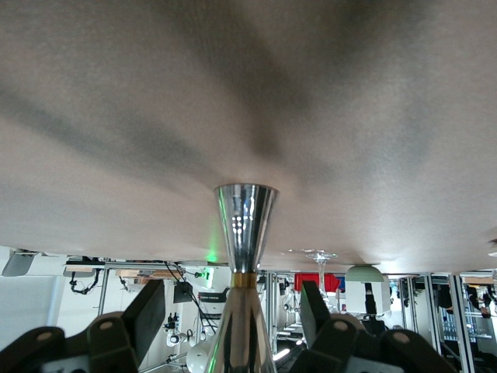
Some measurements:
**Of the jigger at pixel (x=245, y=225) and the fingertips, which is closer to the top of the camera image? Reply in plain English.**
The jigger at pixel (x=245, y=225) is closer to the top edge than the fingertips.

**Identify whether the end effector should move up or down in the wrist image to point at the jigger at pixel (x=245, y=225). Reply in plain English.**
Head up to aim at the jigger at pixel (x=245, y=225).

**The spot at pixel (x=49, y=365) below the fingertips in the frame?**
Yes.

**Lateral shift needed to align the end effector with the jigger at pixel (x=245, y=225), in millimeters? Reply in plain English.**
Roughly 7 mm right for the jigger at pixel (x=245, y=225).

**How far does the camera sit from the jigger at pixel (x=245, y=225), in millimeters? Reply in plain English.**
Roughly 176 mm from the viewpoint.

